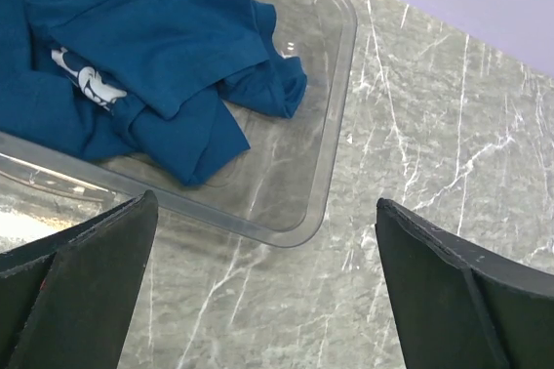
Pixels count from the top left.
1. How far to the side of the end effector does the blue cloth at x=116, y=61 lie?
That's 13.8 centimetres to the left.
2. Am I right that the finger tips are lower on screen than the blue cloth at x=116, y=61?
Yes.
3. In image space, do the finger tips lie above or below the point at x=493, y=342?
The finger tips appear above the point at x=493, y=342 in the picture.
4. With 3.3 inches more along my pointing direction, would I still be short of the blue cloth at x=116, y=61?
yes
